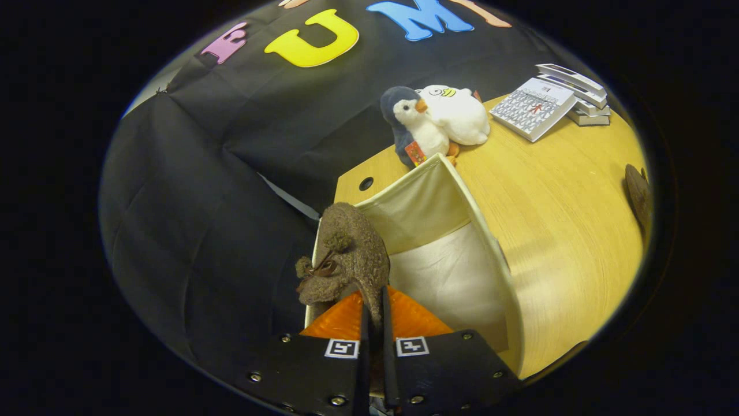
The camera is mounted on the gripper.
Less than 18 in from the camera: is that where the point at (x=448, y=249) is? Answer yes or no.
Yes.
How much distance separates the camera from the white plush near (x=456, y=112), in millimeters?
307 mm.
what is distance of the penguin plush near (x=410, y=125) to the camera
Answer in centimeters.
32.8 cm.
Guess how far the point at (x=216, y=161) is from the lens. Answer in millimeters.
548 mm.
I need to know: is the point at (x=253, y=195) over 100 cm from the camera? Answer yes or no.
No.
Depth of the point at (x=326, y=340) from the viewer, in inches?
2.6 in.
